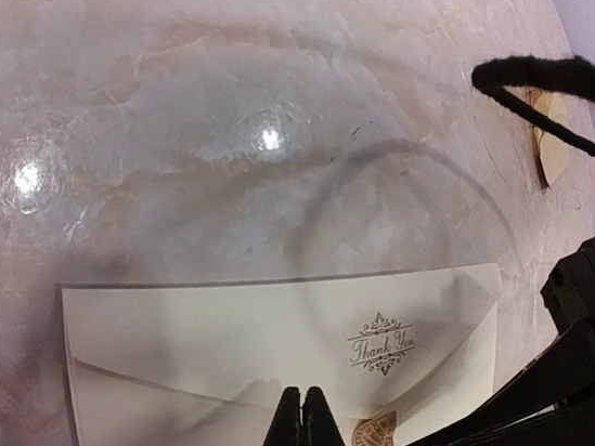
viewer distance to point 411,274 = 0.165 metres
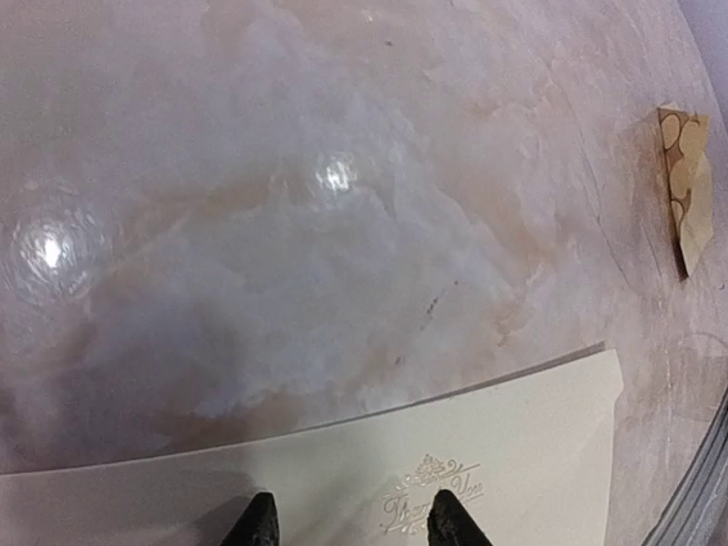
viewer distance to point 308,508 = 0.099 metres
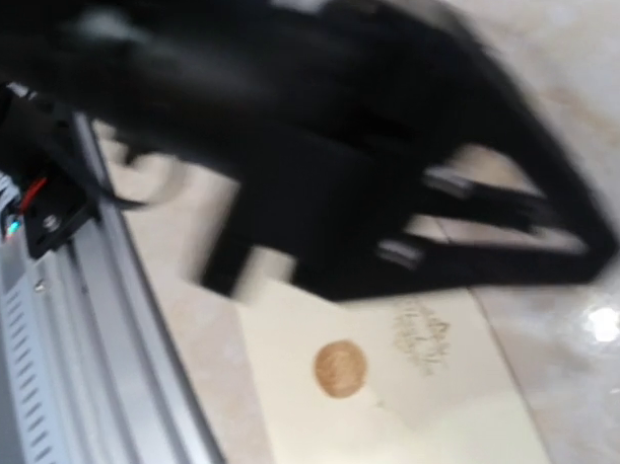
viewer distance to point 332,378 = 0.227 metres
